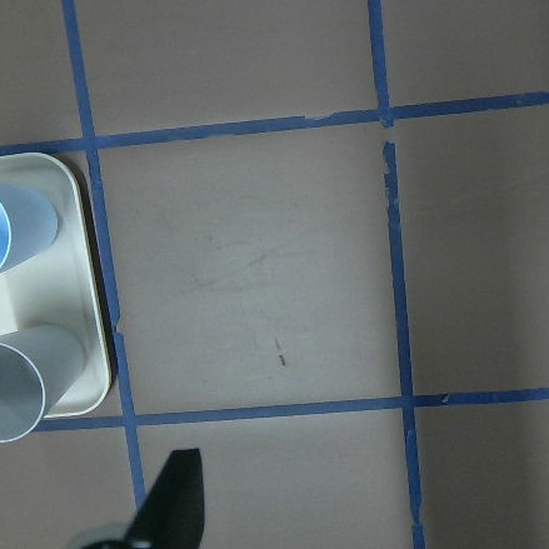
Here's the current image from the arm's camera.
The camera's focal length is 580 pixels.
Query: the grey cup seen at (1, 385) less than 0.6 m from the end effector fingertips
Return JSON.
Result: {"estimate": true}
